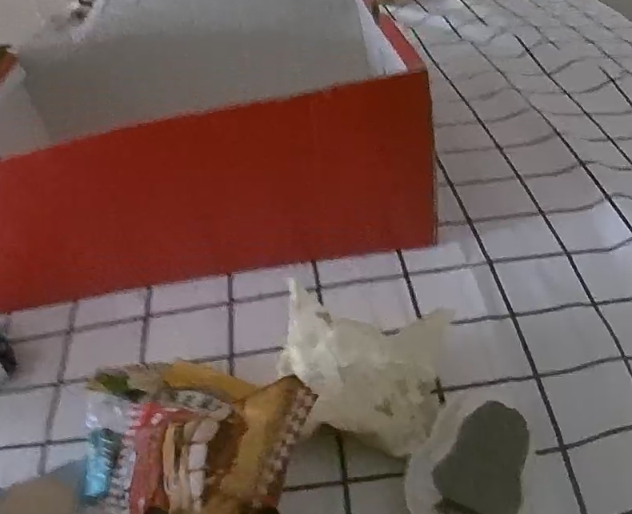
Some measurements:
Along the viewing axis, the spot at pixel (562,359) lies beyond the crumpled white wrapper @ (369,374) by 4.4 cm.
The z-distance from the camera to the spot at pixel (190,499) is 12.0 cm.
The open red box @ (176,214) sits 30.4 cm from the camera.
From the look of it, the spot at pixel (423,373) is 23.0 cm from the camera.
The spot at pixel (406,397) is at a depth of 22.4 cm.
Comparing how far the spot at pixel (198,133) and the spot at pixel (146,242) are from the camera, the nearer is the spot at pixel (198,133).
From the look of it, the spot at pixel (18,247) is 30.7 cm from the camera.
